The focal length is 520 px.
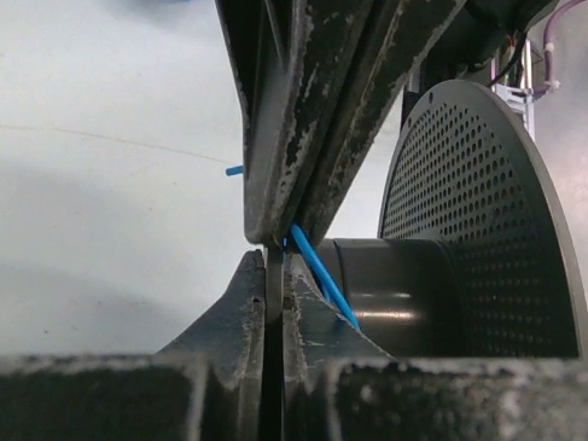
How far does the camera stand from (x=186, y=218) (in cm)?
40.3

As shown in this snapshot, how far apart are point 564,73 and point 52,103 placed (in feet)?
1.641

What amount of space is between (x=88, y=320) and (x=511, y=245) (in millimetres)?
307

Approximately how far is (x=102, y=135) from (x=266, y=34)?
33.9 centimetres

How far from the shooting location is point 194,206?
0.408 m

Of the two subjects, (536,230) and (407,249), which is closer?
(536,230)

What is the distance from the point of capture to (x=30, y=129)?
401 mm

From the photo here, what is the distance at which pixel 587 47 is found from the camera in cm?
56.2

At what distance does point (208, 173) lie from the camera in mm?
419

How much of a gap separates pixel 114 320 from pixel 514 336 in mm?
297

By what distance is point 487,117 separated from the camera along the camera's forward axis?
0.504 feet

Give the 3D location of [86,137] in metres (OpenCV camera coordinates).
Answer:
(-0.166, -0.067, 0.408)

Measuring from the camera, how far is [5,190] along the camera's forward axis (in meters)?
0.380

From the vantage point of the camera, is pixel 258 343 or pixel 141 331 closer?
pixel 258 343

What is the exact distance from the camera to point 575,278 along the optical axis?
0.381ft

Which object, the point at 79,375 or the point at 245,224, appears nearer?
the point at 79,375

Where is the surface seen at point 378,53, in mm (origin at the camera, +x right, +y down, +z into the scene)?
(14, -27, 84)

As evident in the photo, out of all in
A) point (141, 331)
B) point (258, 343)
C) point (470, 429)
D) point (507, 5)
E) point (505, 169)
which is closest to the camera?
point (470, 429)

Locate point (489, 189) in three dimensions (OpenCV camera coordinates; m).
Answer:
(0.057, -0.009, 0.152)

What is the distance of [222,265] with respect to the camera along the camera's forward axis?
396 mm

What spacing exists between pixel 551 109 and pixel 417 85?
0.480 feet

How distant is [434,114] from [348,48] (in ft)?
0.409

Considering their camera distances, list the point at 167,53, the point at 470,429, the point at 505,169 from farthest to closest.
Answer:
the point at 167,53 > the point at 505,169 > the point at 470,429
